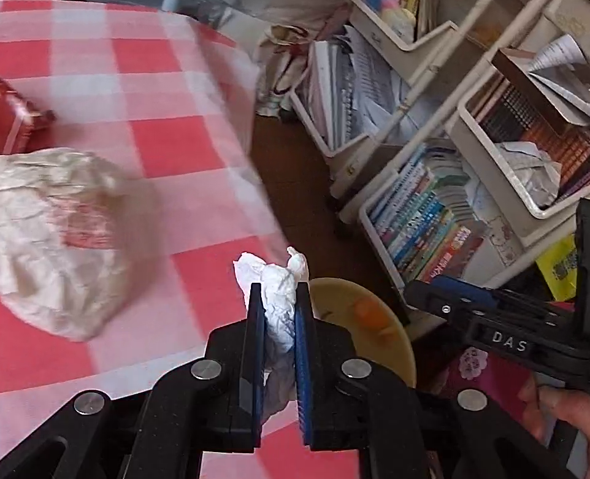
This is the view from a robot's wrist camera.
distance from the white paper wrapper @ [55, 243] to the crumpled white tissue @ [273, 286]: 0.108 m.
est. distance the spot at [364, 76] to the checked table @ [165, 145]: 0.717 m.
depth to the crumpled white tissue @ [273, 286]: 0.119 m.
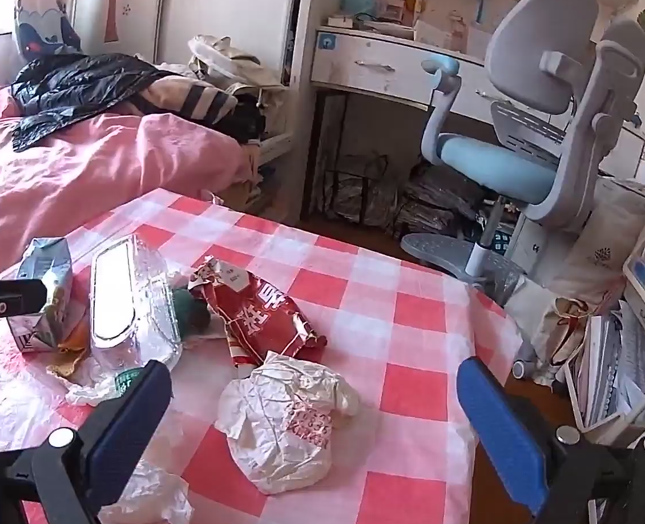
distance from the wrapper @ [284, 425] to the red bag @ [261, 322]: 0.094 m.
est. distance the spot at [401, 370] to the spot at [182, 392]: 0.169 m.
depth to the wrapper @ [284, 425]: 0.194 m.
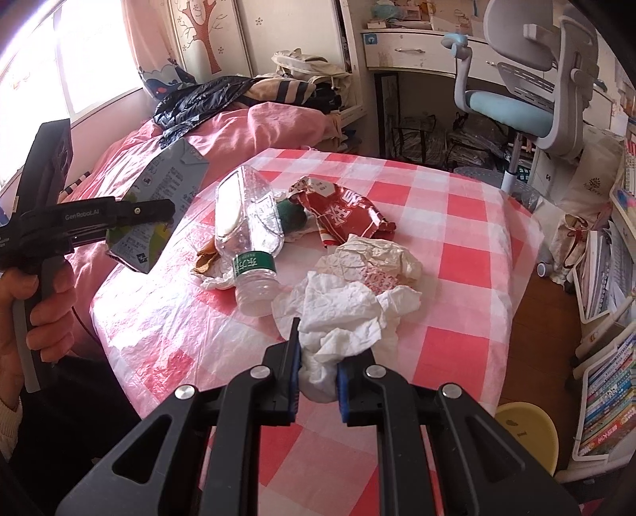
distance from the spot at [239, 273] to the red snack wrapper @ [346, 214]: 0.122 m.
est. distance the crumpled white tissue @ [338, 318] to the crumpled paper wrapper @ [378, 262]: 0.077 m.
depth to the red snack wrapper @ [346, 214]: 0.239 m.
